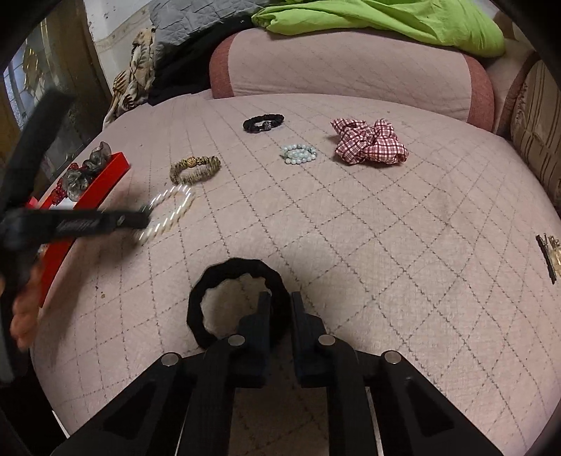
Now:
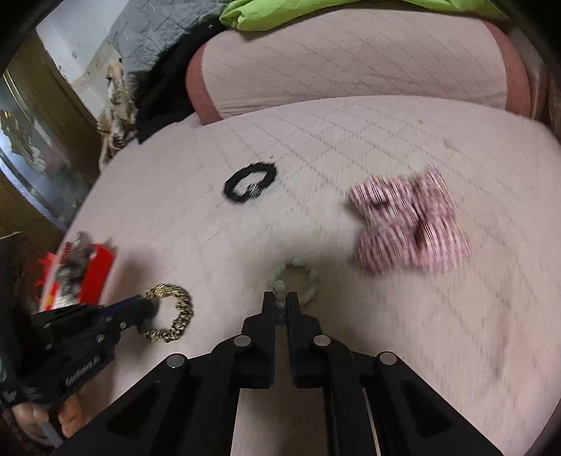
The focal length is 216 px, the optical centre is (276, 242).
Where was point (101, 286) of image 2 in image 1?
[110, 187]
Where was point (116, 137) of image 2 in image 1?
[128, 98]
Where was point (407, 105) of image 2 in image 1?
[381, 104]
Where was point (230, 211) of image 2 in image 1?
[247, 136]
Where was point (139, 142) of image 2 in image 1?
[152, 105]
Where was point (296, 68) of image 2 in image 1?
[304, 68]
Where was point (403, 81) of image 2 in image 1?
[383, 90]
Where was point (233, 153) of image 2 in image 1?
[248, 111]
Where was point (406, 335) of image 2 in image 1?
[370, 190]
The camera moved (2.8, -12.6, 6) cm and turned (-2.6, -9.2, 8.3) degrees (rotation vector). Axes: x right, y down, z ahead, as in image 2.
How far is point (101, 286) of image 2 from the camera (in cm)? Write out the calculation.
Match in image 1: (110, 187)
Lens distortion: too large to triangulate
Depth ≈ 22.8 cm
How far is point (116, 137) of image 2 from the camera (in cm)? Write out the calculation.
Match in image 1: (128, 98)
Lens distortion: too large to triangulate
Depth ≈ 57.9 cm
